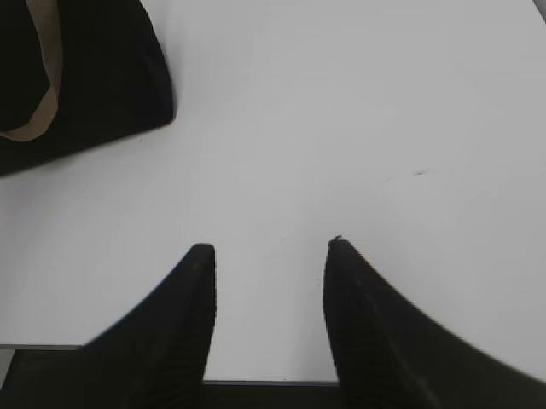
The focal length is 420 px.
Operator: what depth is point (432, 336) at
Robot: 74 mm
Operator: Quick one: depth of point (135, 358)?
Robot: 66 mm
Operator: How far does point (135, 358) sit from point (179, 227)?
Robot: 315 mm
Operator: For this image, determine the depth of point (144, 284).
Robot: 348 mm
